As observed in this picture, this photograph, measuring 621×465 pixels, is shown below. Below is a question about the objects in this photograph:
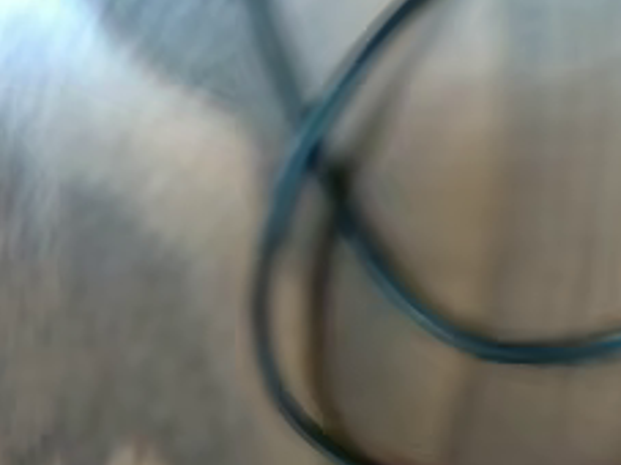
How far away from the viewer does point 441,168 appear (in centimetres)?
15.1

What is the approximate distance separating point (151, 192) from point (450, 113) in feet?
0.179

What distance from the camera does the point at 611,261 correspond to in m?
0.147

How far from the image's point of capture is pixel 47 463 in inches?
6.85

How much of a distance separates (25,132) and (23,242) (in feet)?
0.065

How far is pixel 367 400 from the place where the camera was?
0.522 feet

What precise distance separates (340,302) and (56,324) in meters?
0.053

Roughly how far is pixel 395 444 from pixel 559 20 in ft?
0.260

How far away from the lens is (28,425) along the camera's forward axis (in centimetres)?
17.3

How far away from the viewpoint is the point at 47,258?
168 mm

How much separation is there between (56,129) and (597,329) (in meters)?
0.101

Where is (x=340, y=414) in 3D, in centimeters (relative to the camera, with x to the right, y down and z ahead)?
(0.6, 3.3, 16.0)

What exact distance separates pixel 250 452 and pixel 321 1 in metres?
0.082

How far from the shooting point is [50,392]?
0.171 meters

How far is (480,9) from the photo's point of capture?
0.476 ft

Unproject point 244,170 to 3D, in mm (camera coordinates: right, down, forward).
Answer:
(-11, -11, 158)

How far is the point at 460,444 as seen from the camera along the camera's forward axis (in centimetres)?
15.7

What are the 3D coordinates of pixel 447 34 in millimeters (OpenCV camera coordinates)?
(23, -33, 147)
